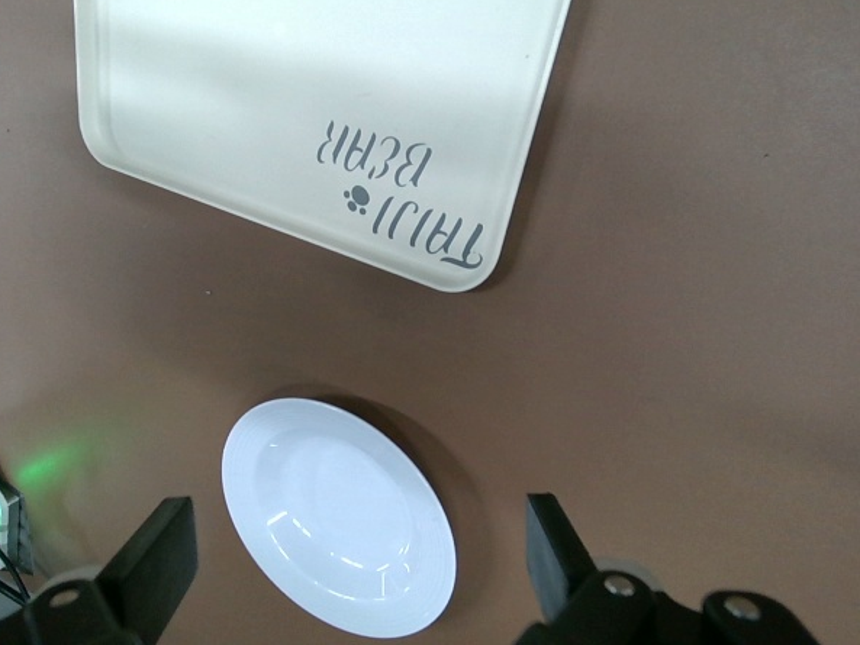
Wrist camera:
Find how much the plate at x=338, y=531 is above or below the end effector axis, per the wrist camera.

174 millimetres down.

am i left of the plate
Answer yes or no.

No.

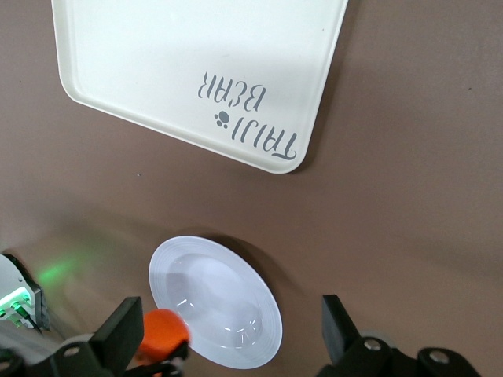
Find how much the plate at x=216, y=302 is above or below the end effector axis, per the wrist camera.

141 millimetres down.

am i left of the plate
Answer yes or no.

No.

